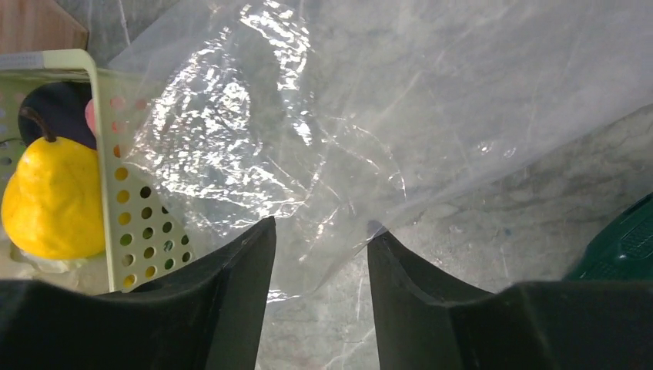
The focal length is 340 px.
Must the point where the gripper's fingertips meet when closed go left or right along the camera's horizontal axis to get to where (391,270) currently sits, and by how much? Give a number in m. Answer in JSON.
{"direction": "right", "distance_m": 0.021}

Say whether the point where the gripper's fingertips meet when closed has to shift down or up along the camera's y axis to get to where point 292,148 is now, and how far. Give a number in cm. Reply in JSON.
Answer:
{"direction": "up", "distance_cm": 4.2}

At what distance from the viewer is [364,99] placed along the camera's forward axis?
0.197 metres

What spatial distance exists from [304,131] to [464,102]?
9.9cm

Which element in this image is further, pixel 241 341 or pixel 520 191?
pixel 520 191

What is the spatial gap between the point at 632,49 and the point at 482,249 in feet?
0.353

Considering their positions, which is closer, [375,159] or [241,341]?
[241,341]

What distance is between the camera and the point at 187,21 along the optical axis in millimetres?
261

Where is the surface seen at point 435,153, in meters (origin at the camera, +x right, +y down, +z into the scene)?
(0.056, -0.017, 0.181)

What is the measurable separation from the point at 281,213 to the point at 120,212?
0.101 m

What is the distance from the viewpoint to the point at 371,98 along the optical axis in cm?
19.5

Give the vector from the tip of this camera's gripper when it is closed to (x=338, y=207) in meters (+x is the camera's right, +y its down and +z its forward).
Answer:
(0.009, -0.003, 0.065)

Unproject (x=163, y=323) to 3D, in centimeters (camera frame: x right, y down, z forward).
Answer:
(-2.7, 2.2, 5.2)

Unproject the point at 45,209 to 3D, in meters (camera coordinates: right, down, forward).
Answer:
(-0.160, 0.014, 0.184)

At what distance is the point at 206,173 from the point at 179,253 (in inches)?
2.80

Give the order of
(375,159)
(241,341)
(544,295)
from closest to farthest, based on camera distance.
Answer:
(544,295) → (241,341) → (375,159)

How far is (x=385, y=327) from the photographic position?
0.309 ft

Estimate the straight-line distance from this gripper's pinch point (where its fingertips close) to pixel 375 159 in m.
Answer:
0.067

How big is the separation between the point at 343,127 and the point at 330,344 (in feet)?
0.498

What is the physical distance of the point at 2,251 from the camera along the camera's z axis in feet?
0.746

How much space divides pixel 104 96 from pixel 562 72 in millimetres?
241

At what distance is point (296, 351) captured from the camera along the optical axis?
0.836ft

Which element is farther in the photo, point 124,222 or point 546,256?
point 124,222

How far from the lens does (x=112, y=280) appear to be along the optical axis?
0.691 ft

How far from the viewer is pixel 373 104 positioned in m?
0.195

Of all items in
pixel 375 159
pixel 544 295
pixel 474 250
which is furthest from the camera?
pixel 375 159

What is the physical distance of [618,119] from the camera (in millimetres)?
141
